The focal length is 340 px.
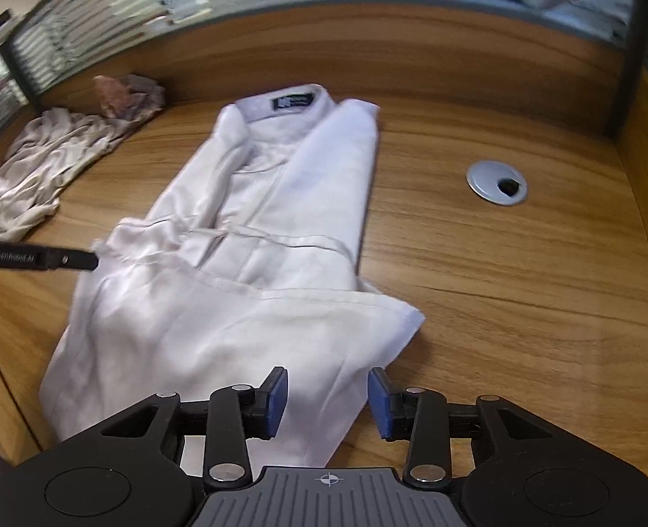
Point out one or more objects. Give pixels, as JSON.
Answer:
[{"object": "grey cable grommet", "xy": [497, 183]}]

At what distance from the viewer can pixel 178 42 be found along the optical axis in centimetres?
42.4

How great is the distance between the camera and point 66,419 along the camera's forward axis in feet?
0.686

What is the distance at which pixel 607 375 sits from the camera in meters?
0.174

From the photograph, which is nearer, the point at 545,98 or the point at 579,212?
the point at 579,212

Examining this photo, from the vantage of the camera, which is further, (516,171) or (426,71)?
(426,71)

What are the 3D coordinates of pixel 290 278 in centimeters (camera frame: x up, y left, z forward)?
(-1.0, 2.4, 24.2)

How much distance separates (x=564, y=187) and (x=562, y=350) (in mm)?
177

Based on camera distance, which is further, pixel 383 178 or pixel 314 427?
pixel 383 178

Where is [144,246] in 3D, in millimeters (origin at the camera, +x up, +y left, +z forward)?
(19, 168, 289)

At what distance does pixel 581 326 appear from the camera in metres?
0.200

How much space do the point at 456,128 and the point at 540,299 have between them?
0.723 ft

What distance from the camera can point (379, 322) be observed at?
0.190m

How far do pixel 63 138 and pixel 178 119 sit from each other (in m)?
0.323

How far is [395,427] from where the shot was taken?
89mm

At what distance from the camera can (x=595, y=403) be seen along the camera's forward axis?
6.56 inches

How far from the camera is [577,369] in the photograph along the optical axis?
18.4 centimetres

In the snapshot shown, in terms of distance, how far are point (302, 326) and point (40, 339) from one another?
33.3 centimetres
